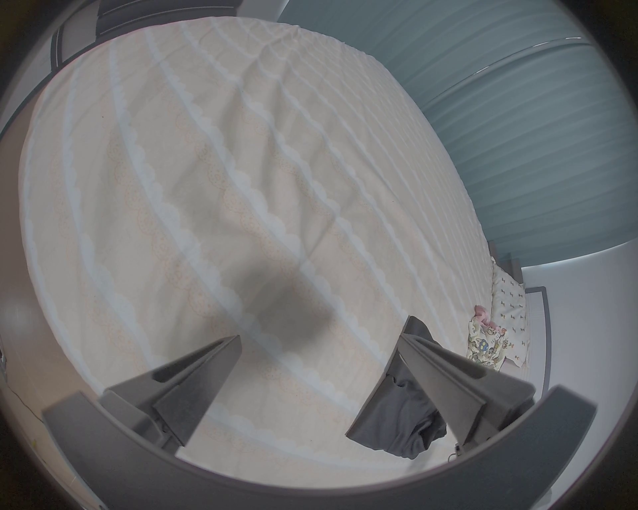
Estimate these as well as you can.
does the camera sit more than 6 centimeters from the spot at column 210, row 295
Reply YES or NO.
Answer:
YES.
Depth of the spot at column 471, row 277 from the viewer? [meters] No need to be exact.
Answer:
Looks like 0.52 meters.
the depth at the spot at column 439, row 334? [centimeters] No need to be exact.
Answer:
The depth is 31 centimeters.
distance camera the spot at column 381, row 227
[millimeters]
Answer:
251 millimeters, roughly.
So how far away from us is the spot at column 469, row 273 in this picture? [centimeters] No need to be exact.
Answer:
51 centimeters or so.
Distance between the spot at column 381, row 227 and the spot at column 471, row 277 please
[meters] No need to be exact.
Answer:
About 0.57 meters apart.
